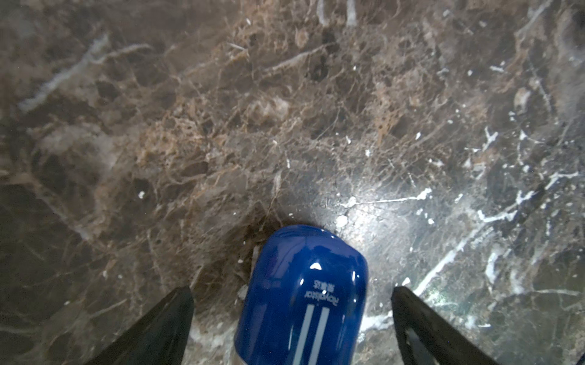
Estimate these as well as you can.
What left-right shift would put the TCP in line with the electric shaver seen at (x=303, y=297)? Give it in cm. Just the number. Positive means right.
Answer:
+0.6
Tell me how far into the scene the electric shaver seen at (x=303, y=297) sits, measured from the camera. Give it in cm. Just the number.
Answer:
8.6
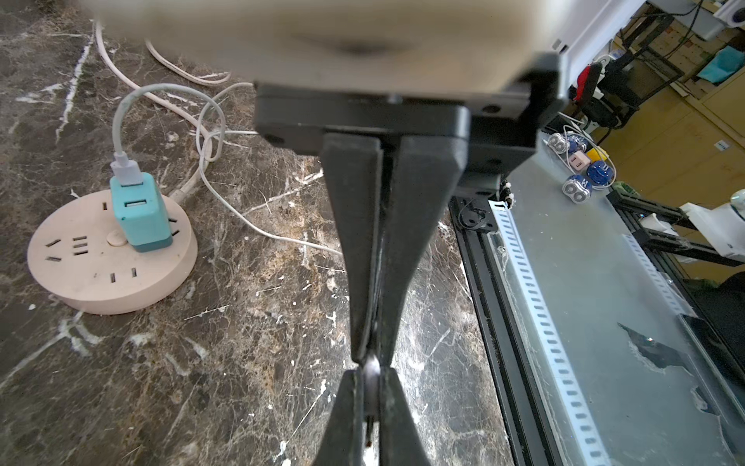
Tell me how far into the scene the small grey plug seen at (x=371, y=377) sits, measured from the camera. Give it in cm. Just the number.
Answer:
9.3
